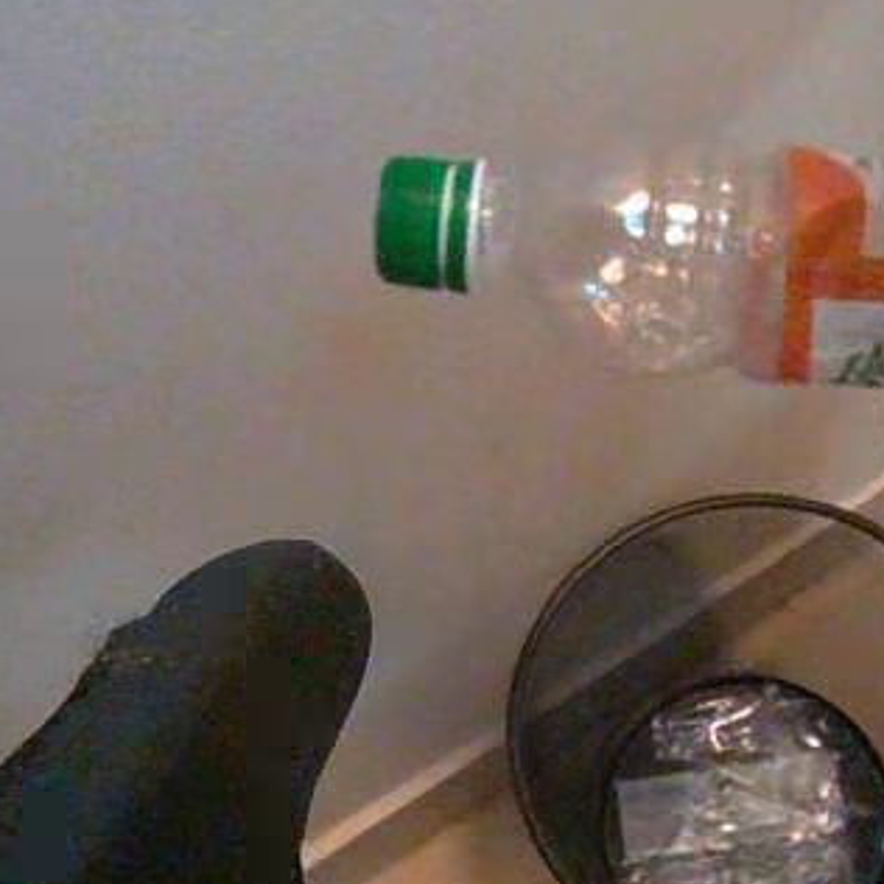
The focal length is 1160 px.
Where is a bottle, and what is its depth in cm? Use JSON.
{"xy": [801, 264], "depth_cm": 23.9}
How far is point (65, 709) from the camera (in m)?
0.073
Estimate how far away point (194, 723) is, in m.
0.071
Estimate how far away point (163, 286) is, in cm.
36.1
